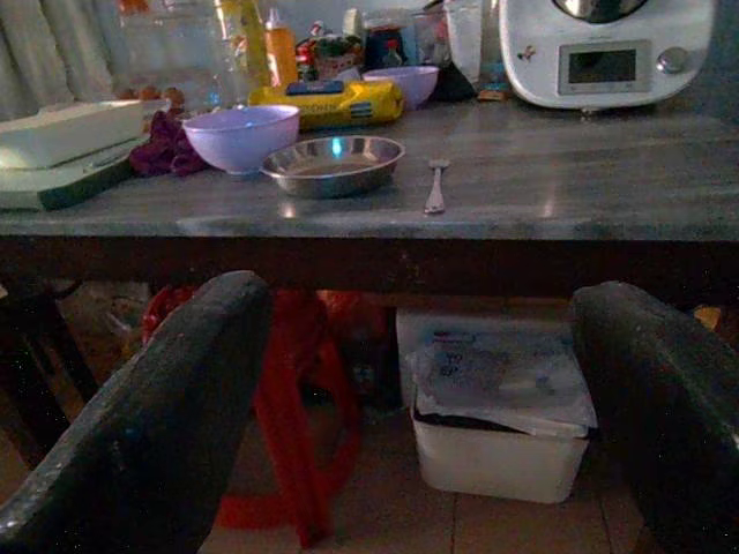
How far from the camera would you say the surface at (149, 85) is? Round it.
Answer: 103 cm
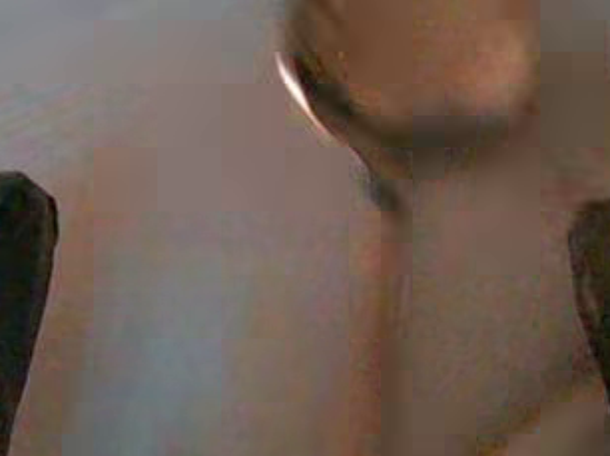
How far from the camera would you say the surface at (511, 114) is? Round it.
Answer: 13 cm
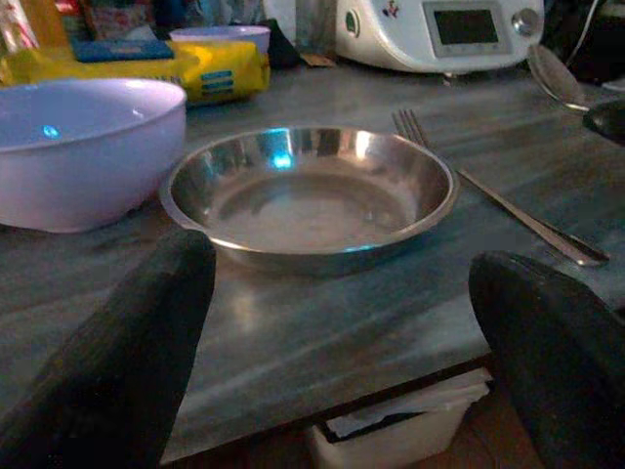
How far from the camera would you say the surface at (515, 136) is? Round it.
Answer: 34 cm
